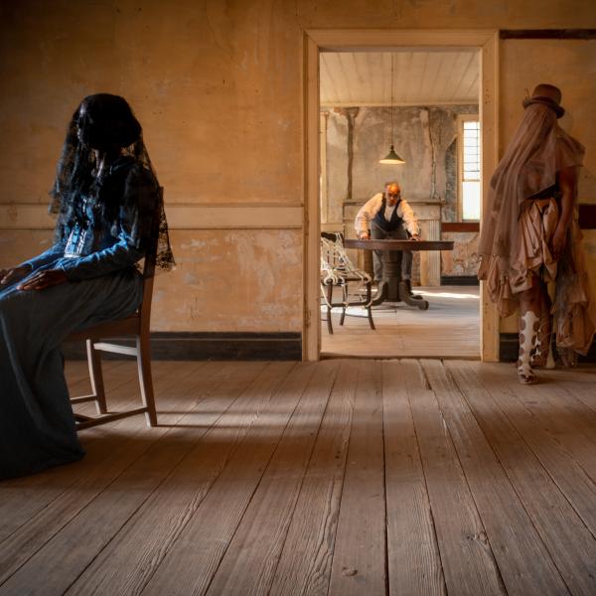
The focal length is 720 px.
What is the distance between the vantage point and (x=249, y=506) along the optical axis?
2148 mm

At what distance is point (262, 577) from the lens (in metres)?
1.66

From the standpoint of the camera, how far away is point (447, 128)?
12953 millimetres

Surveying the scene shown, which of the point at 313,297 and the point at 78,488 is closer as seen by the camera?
the point at 78,488

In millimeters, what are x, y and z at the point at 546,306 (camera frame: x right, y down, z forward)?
(1490, 51, 4293)

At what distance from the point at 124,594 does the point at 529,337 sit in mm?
3171

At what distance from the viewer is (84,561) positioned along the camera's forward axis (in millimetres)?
1745

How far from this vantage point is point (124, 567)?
171cm

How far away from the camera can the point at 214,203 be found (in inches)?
198

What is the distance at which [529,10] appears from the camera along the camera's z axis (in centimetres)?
481

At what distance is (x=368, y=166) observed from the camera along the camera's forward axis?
13.1 metres

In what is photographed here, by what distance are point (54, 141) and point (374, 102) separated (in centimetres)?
865

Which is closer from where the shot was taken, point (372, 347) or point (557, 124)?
point (557, 124)

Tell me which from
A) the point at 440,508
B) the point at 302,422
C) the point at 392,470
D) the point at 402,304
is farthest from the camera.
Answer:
the point at 402,304

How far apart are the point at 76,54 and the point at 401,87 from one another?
25.1 ft

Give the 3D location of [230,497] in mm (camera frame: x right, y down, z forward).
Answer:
(-208, 619, 2229)

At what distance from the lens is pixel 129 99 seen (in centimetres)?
502

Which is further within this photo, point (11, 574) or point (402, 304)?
point (402, 304)

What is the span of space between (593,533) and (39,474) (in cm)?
177

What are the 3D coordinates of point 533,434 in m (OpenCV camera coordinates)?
(0.99, 0.57, 3.00)

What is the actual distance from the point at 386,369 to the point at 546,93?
192 cm

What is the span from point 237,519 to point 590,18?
427cm

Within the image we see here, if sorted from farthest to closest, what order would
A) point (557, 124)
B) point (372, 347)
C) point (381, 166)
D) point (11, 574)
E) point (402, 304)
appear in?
1. point (381, 166)
2. point (402, 304)
3. point (372, 347)
4. point (557, 124)
5. point (11, 574)
